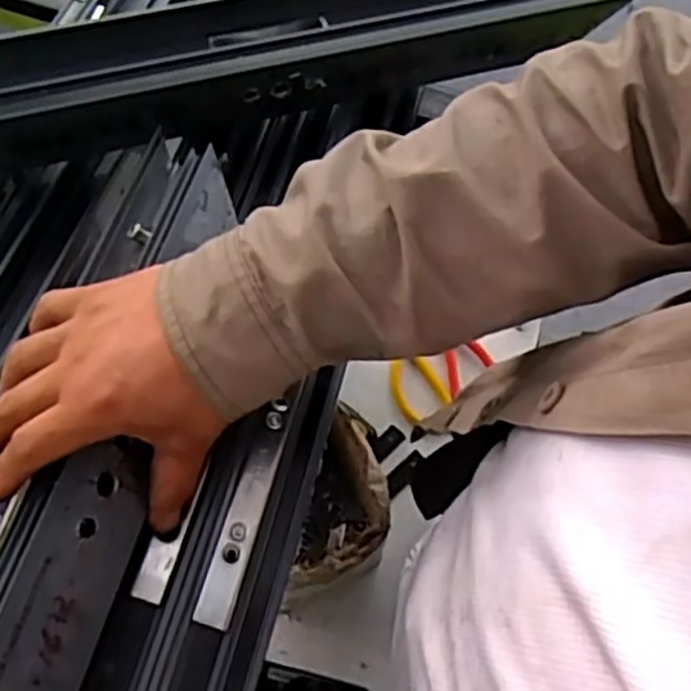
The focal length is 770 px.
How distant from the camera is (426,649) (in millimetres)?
362

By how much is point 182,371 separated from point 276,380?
0.045 m

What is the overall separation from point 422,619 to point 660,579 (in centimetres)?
14.4

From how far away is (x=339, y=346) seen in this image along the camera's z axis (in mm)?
384

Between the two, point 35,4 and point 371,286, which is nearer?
point 371,286

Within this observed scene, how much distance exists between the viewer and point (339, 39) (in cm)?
48.8

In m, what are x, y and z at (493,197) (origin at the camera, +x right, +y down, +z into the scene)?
(0.061, -0.062, 0.319)

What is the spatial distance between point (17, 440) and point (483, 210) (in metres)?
0.236

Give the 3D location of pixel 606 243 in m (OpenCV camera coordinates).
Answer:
(0.106, -0.042, 0.316)

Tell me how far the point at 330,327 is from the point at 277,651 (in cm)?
42.8

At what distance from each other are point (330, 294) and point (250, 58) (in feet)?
0.708

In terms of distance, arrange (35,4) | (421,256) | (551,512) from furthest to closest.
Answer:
(35,4) > (421,256) > (551,512)

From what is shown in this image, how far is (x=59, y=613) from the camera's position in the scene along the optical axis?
0.365 metres

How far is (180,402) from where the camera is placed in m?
0.362

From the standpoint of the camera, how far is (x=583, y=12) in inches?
20.88

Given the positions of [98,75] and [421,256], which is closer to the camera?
[421,256]

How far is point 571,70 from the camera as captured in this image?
0.320 meters

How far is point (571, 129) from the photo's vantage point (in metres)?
0.311

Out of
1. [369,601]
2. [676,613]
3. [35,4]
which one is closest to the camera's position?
[676,613]

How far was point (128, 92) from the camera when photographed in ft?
1.487

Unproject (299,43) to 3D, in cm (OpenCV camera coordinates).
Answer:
(-3.0, -19.9, 48.4)

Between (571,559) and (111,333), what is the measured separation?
218 mm

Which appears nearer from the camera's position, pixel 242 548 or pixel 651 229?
pixel 651 229
